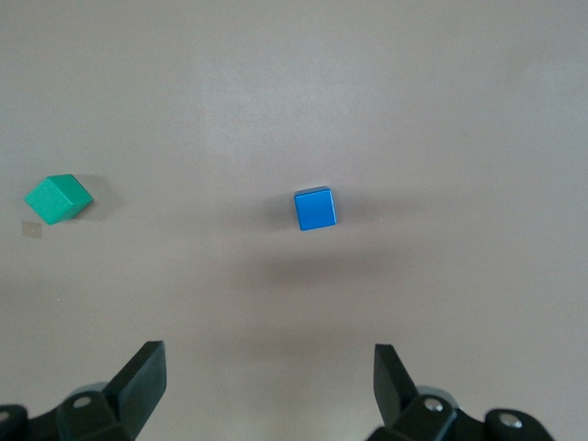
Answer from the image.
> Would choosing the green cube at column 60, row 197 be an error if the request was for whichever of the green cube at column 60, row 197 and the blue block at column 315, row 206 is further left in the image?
no
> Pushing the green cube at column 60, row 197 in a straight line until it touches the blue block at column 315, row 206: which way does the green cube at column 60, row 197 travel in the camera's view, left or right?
right
